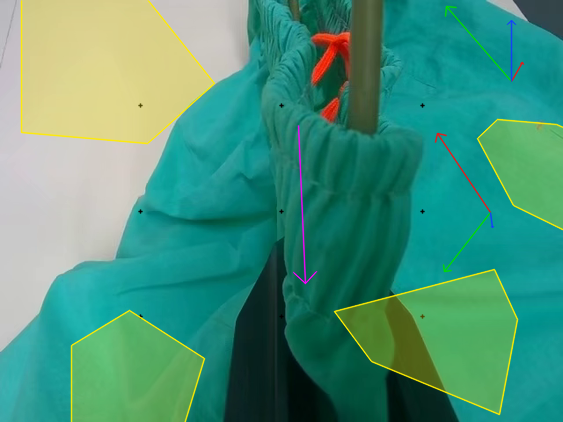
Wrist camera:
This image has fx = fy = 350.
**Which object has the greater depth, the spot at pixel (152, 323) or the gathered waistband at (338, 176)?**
the spot at pixel (152, 323)

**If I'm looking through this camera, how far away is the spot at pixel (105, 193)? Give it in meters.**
0.21 meters

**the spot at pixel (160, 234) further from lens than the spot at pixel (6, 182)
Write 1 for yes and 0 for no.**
0

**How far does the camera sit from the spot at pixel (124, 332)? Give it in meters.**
0.13 meters

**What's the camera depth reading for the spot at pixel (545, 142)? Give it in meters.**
0.15 meters

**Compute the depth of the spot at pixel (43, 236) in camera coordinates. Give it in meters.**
0.21 meters

